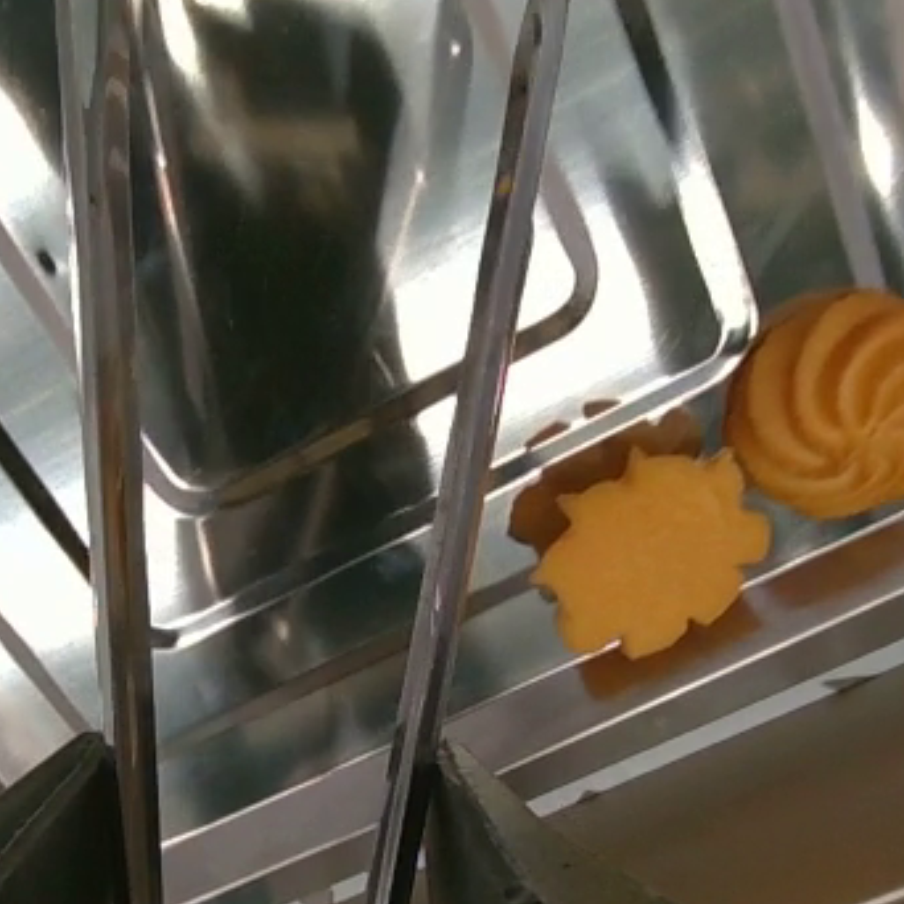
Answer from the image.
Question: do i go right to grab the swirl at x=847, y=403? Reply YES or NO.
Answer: YES.

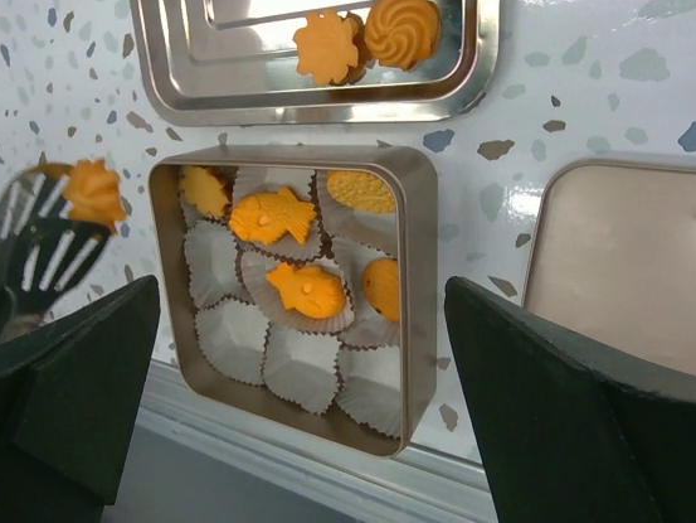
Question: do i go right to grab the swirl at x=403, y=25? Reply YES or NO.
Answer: YES.

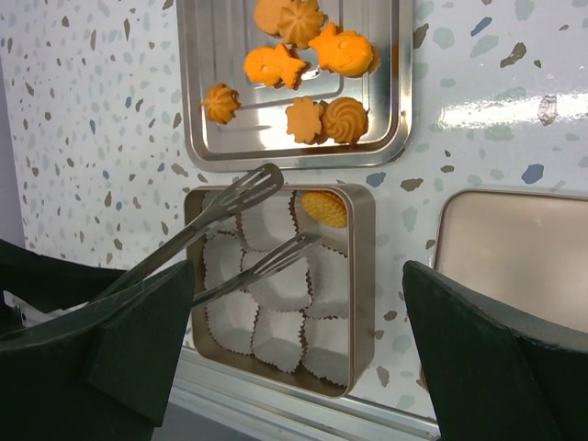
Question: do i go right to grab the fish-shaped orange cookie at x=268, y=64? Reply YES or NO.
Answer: NO.

